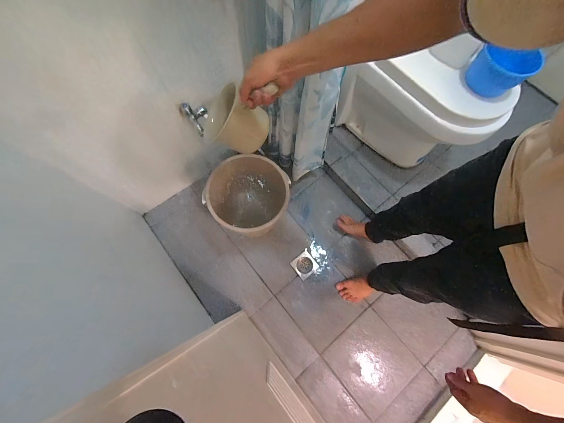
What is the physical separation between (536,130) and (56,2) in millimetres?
896

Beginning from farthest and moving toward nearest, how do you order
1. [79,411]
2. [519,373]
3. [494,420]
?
1. [519,373]
2. [494,420]
3. [79,411]

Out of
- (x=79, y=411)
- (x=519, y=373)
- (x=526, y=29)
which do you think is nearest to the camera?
(x=79, y=411)

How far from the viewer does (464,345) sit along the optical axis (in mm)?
933

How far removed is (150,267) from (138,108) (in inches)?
24.22

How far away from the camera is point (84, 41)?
0.52 metres

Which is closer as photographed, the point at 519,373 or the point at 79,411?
the point at 79,411

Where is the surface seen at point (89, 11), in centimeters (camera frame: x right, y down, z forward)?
(-39.4, -40.9, 49.1)

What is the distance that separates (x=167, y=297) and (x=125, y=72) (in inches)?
30.22

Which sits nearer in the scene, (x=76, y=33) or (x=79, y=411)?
(x=79, y=411)

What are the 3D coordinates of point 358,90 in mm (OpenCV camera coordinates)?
(344, -546, 1084)

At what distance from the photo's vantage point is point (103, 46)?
0.55 m

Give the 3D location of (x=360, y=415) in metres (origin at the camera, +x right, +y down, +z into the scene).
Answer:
(0.279, 0.726, 0.854)

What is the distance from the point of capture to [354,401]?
876 millimetres

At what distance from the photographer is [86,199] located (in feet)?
3.01

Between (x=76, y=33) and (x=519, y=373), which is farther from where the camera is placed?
(x=519, y=373)

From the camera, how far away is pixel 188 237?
3.499 ft

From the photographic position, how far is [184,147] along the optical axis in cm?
91.5

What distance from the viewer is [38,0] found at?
17.64 inches

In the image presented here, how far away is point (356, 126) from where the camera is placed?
122.8 cm

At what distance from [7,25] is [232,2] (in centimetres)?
44.9

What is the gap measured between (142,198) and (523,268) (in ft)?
3.79

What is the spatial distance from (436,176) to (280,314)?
3.185ft
